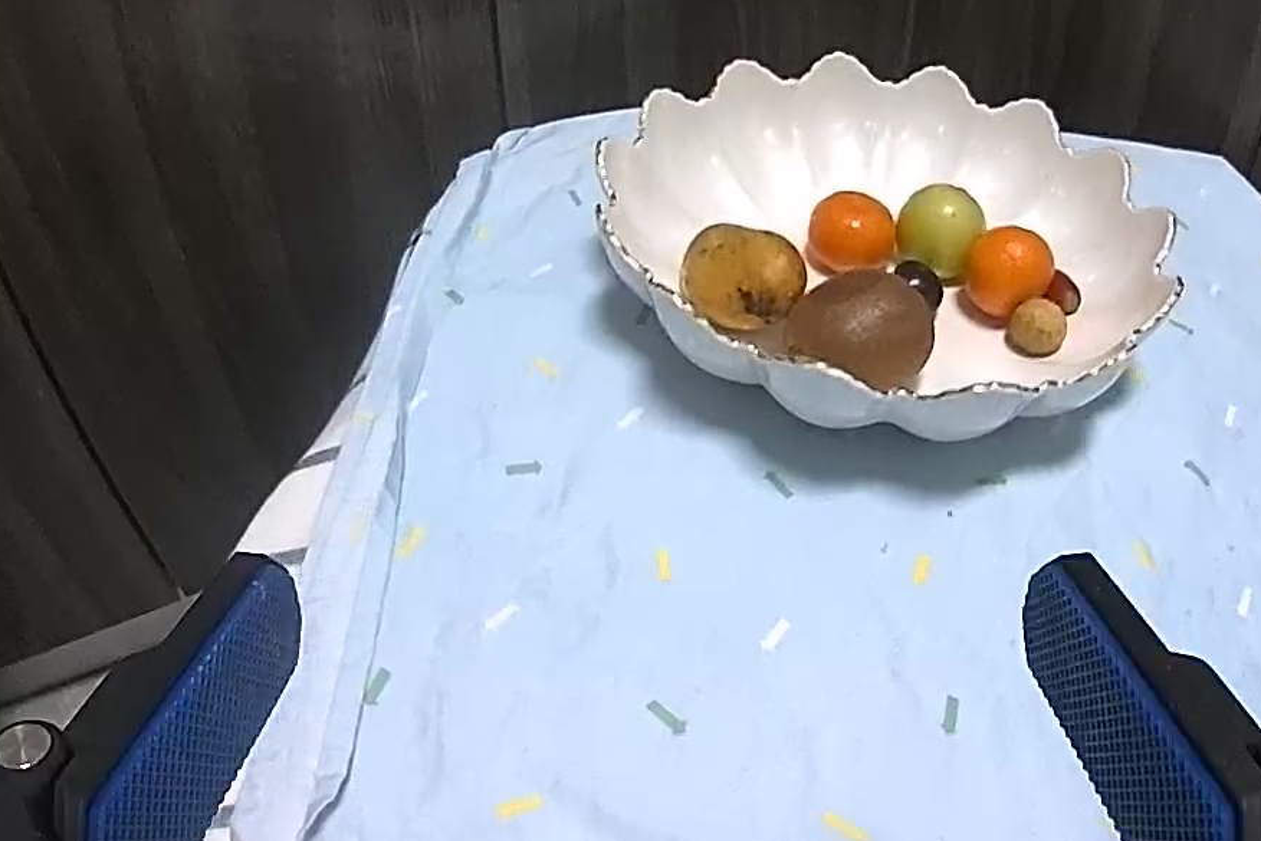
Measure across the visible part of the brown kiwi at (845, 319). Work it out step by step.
Real size ≈ 5.9 cm
Edge pixels: (797, 304), (933, 347)
Size in pixels = √((933 − 797)² + (347 − 304)²) = 143 px
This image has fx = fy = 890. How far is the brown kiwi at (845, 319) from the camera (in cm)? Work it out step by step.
Depth = focal length × real size / size in pixels = 890 × 5.9 / 143 = 36.7 cm
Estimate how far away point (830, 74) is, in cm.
50.5
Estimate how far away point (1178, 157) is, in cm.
56.3
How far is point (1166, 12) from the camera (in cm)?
59.0
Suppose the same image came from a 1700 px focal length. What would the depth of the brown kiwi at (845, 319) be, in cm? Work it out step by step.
Depth = focal length × real size / size in pixels = 1700 × 5.9 / 143 = 70.1 cm
